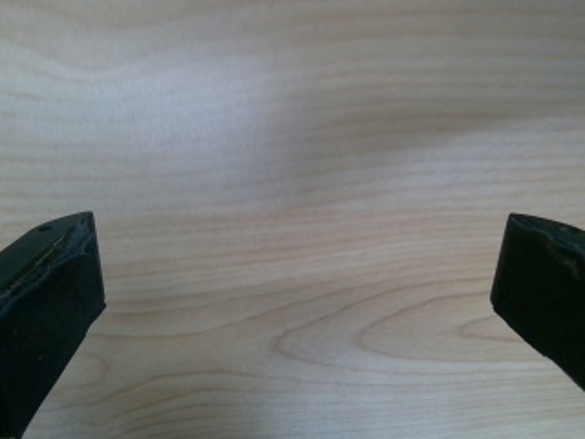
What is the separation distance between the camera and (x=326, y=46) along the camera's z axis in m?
0.140

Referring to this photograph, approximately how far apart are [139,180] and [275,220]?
0.046m

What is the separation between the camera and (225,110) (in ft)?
0.429

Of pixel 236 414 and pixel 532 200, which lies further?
pixel 532 200

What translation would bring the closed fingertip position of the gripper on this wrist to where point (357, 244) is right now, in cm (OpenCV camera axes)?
(2.3, 0.6, 2.8)

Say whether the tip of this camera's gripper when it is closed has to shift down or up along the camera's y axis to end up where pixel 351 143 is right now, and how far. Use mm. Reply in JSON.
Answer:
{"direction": "up", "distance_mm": 28}

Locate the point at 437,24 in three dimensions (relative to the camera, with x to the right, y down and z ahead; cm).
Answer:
(5.3, -7.2, 15.2)

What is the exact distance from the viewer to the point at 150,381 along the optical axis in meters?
0.121

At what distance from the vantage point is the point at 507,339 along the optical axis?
0.500 ft

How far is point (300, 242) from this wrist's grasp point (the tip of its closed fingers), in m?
0.024

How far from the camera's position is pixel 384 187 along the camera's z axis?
143 mm

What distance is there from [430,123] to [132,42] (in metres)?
0.107

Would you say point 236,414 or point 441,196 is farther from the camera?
point 441,196

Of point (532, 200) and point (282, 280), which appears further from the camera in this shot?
point (532, 200)

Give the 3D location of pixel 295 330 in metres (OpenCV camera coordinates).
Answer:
(0.001, 0.037, 0.133)

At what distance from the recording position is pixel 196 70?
129mm

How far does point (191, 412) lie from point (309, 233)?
0.070 meters

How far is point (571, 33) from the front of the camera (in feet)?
0.543

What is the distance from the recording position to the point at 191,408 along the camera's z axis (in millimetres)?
124

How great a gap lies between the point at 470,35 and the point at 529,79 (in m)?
0.029

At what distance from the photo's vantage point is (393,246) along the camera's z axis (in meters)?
0.143

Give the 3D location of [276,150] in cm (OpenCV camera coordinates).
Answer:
(-0.6, -2.3, 13.4)

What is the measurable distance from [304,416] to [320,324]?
0.101 feet

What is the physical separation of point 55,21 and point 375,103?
4.32 inches

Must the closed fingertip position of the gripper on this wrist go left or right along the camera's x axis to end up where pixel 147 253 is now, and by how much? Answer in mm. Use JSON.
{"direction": "left", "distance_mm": 46}
